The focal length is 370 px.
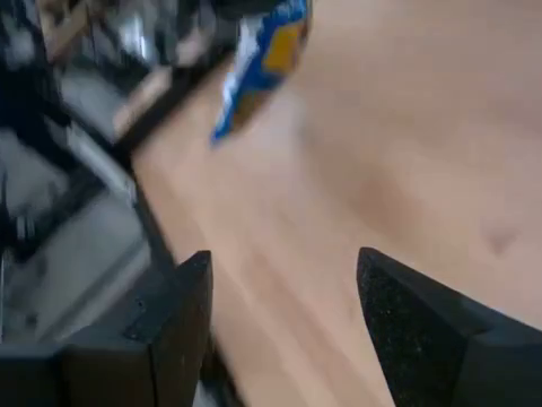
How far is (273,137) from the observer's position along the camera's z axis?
476 mm

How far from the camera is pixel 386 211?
1.120 ft

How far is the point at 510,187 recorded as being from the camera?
0.970 feet

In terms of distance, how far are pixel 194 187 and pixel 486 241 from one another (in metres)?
0.358

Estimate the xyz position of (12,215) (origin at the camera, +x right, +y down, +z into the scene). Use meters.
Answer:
(-0.494, 0.023, 0.668)

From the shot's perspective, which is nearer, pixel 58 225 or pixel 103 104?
pixel 58 225

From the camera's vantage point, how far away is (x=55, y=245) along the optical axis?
2.335 meters

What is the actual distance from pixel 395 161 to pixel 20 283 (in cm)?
272.3

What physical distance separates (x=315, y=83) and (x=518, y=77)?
22.5 centimetres

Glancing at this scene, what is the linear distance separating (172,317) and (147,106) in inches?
26.74

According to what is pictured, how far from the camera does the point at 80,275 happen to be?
6.618 feet

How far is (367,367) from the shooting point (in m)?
0.285

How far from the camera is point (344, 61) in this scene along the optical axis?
476mm

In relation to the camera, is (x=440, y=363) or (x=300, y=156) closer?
(x=440, y=363)

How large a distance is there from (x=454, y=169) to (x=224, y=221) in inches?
10.01

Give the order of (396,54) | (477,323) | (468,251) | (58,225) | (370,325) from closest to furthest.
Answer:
(477,323), (370,325), (468,251), (396,54), (58,225)

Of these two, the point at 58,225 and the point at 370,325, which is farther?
the point at 58,225

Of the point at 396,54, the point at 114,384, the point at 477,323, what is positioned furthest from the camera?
the point at 396,54

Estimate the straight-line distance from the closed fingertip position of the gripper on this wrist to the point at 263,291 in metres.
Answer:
0.269

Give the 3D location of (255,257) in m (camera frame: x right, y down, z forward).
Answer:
(-0.017, 0.058, 0.395)

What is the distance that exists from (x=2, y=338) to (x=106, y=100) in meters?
1.577

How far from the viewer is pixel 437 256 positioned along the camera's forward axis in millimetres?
299

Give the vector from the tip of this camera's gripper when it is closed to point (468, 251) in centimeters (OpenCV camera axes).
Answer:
(14.7, 1.8, 18.0)

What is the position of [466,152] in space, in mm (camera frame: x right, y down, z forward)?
(172, -45, 330)

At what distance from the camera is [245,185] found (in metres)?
0.459

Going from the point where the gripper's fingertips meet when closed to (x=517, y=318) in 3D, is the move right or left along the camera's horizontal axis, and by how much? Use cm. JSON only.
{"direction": "right", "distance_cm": 16.0}

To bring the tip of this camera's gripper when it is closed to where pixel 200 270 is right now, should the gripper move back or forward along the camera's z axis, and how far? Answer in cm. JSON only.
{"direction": "back", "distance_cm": 2.4}
